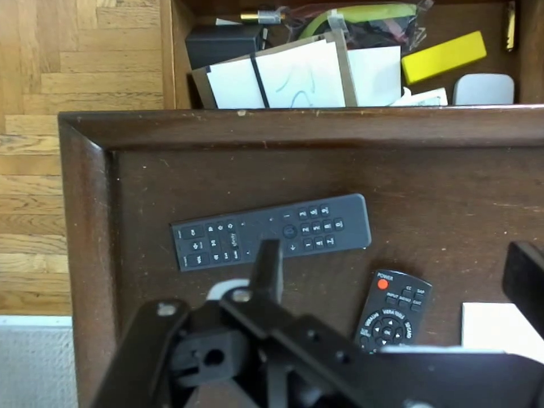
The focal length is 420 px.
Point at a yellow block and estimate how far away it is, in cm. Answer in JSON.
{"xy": [444, 57], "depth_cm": 43.0}
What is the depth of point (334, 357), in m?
0.084
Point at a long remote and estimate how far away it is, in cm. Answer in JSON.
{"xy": [391, 311], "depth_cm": 34.9}
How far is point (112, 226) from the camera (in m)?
0.381
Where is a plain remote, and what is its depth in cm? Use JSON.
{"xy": [310, 224], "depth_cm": 34.8}
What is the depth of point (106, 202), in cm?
37.5
